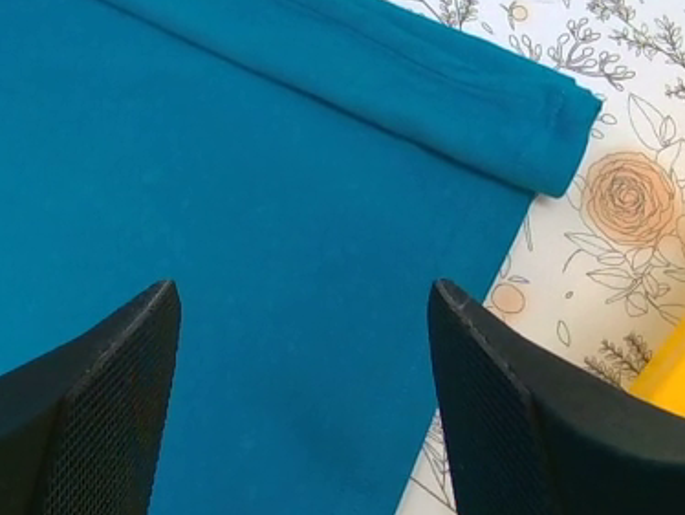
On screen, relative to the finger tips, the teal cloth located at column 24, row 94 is higher.
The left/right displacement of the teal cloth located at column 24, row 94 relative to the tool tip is 113 mm left.
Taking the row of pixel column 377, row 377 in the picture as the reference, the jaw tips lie above it.
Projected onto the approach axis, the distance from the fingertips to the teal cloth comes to 136 mm.
